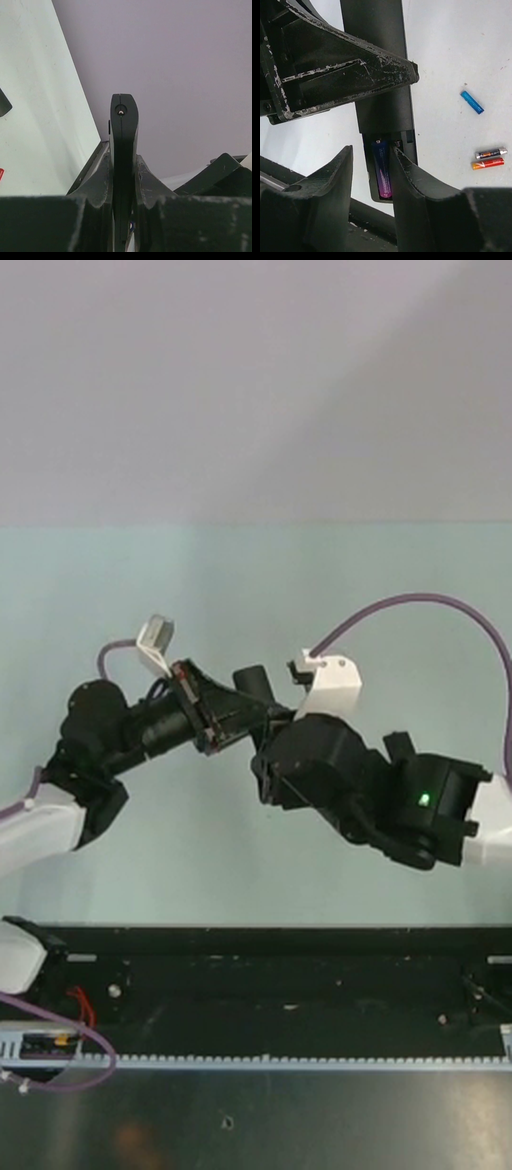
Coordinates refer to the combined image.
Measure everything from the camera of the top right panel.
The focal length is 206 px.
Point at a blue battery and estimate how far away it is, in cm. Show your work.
Location: (472, 102)
Edges: (462, 91), (481, 112)
Apparent size = √((481 − 462)² + (112 − 91)²) = 28 px
True size ≈ 4.4 cm
Depth = focal length × true size / apparent size = 206 × 4.4 / 28 = 32.4 cm
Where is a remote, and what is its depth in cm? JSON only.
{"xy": [385, 113], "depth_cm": 13.5}
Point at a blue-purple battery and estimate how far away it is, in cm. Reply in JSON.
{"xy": [382, 170], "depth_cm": 14.3}
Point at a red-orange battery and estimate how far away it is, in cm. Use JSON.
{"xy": [488, 165], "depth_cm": 30.1}
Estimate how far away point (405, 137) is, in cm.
13.7
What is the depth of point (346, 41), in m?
0.122
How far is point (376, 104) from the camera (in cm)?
13.5
